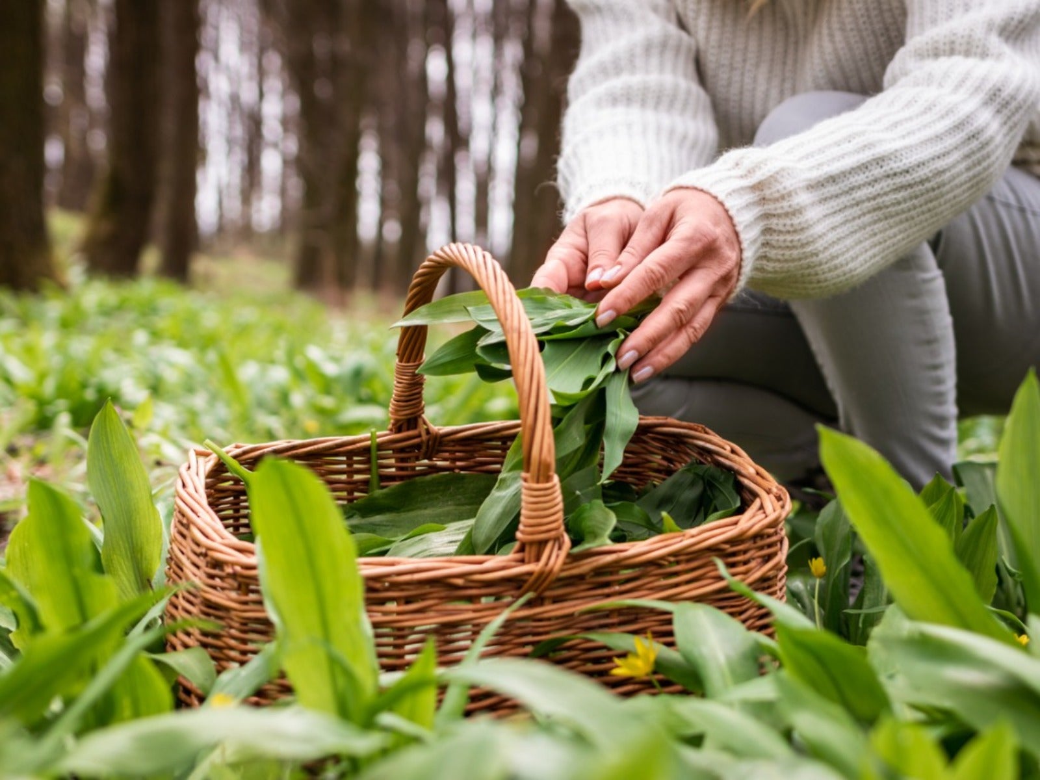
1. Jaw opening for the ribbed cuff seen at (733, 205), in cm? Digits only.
8.1
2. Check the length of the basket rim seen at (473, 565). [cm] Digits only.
39.1
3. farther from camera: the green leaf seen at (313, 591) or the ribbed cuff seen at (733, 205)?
ribbed cuff
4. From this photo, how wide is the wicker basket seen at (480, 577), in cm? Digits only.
38.1
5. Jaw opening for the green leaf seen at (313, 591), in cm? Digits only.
5.0
